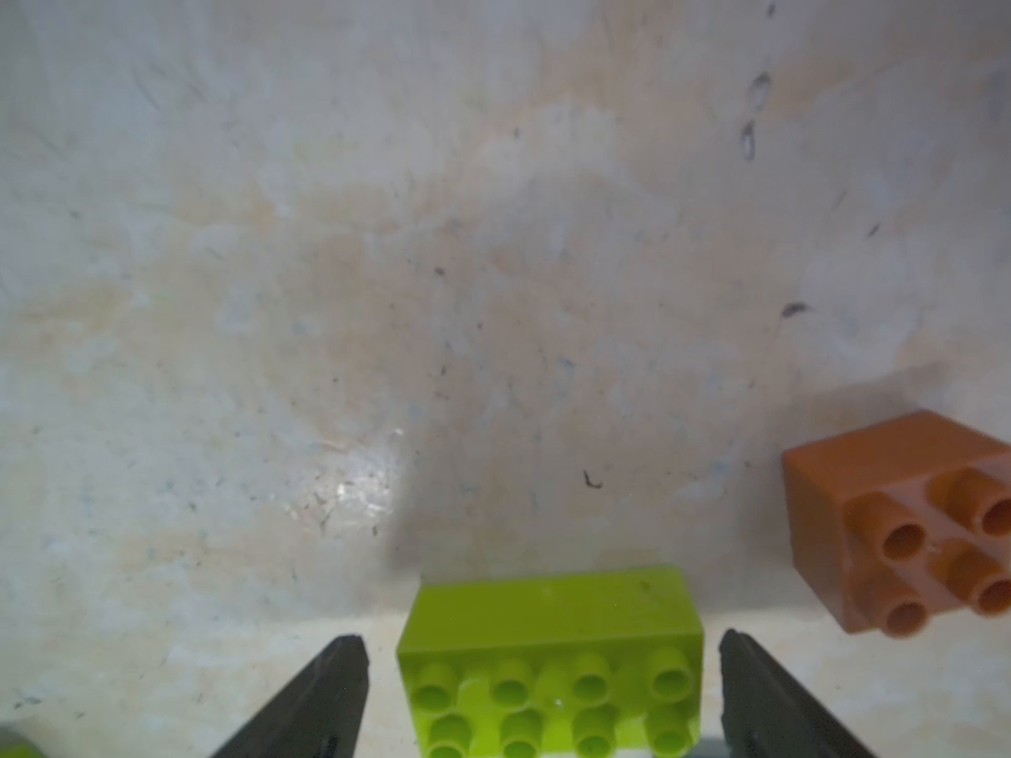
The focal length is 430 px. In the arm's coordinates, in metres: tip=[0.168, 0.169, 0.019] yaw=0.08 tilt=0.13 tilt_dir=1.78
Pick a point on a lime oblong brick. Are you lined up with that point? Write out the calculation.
Lime oblong brick: pixel (550, 655)
Going straight down, the gripper lands at: (548, 645)
Offset right in the picture ~ 0.000 m
Offset up in the picture ~ 0.005 m (measured parallel to the ground, though from here the point appears below the landing spot)
Picture right, in the arm's axes = (cos(yaw), sin(yaw)) = (cos(0.08), sin(0.08)) = (0.997, 0.080)
Picture up, in the arm's axes = (-sin(yaw), cos(yaw)) = (-0.080, 0.997)
Move = offset right * picture right + offset up * picture up = 0.000 * (0.997, 0.080) + 0.005 * (-0.080, 0.997) = (0.000, 0.005) m
Target = tip + move = (0.168, 0.169) + (0.000, 0.005) = (0.168, 0.174) m
Distance to move = sqrt(0.000**2 + 0.005**2) = 0.005 m
Lined up (within 0.02 m)? 0.005 < 0.02, so yes
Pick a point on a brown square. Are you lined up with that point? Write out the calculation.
Brown square: pixel (897, 511)
Going straight down, the gripper lands at: (548, 645)
Offset right in the picture ~ 0.062 m
Offset up in the picture ~ 0.038 m
Picture right, in the arm's axes = (cos(yaw), sin(yaw)) = (cos(0.08), sin(0.08)) = (0.997, 0.080)
Picture up, in the arm's axes = (-sin(yaw), cos(yaw)) = (-0.080, 0.997)
Move = offset right * picture right + offset up * picture up = 0.062 * (0.997, 0.080) + 0.038 * (-0.080, 0.997) = (0.059, 0.043) m
Target = tip + move = (0.168, 0.169) + (0.059, 0.043) = (0.227, 0.212) m
Distance to move = sqrt(0.059**2 + 0.043**2) = 0.073 m
Lined up (within 0.02 m)? 0.073 >= 0.02, so no
